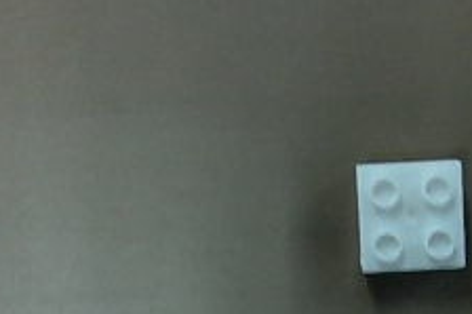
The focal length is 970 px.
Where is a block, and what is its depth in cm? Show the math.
Location: (409, 203)
Edges: (408, 163), (414, 271)
Span in pixels = sqrt((414 - 408)**2 + (271 - 163)**2) = 108 px
True span ~ 3.3 cm
Depth = focal length * true span / span in pixels = 970 * 3.3 / 108 = 29.6 cm
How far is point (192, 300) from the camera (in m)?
0.306
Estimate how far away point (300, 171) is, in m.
0.300
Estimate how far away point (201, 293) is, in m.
0.305
